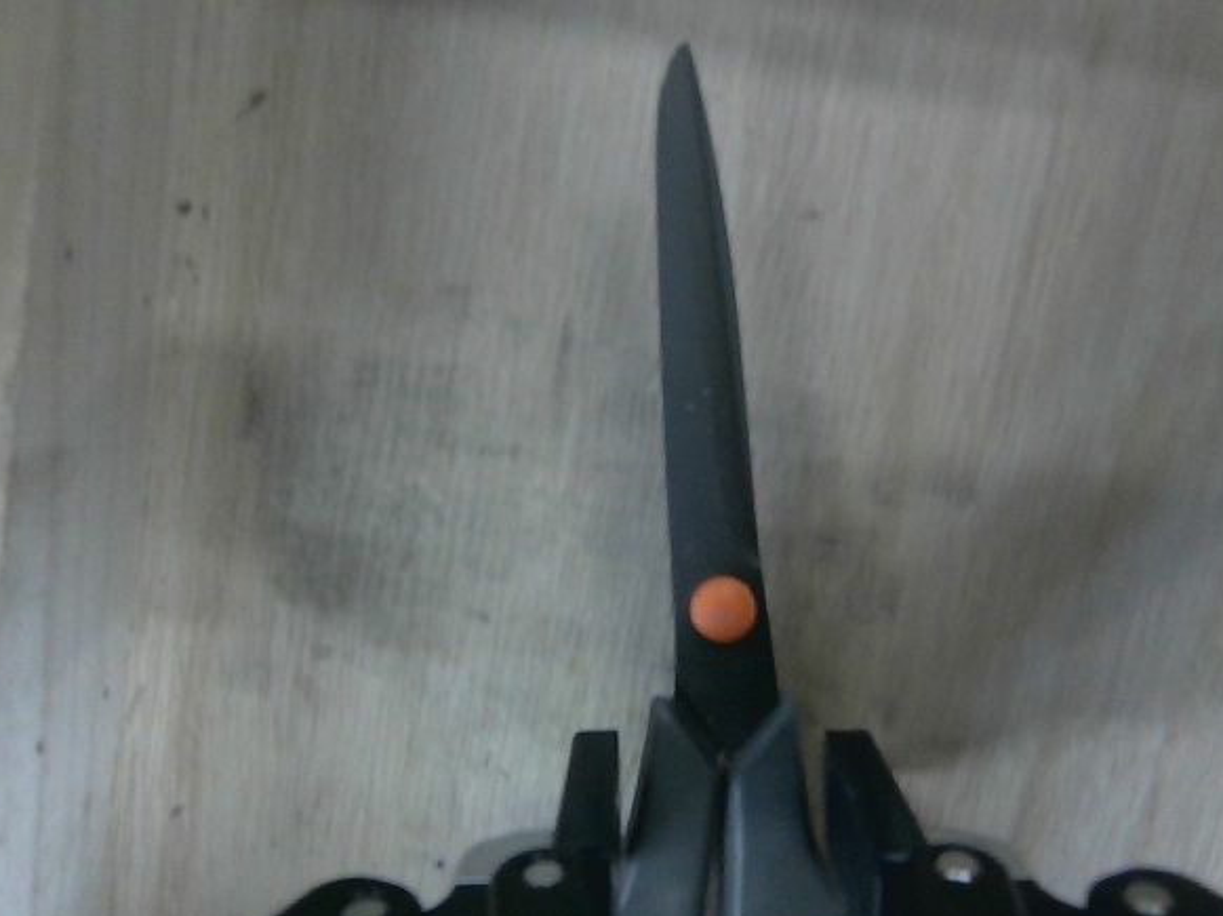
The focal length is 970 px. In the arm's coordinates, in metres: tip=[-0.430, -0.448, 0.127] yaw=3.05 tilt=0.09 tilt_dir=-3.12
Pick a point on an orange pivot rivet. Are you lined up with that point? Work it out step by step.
Orange pivot rivet: pixel (720, 609)
Spot straight below the gripper: (721, 857)
Error right in the image ≈ -0.003 m
Error up in the image ≈ 0.045 m
Image right, in the arm's axes = (cos(yaw), sin(yaw)) = (cos(3.05), sin(3.05)) = (-0.996, 0.091)
Image up, in the arm's axes = (-sin(yaw), cos(yaw)) = (-0.091, -0.996)
Move = error right · image right + error up · image up = -0.003 · (-0.996, 0.091) + 0.045 · (-0.091, -0.996) = (-0.001, -0.045) m
Target = tip + move = (-0.430, -0.448) + (-0.001, -0.045) = (-0.431, -0.493) m
Distance to move = √((-0.001)² + (-0.045)²) = 0.045 m
Lined up (within 0.02 m)? 0.045 ≥ 0.02, so no
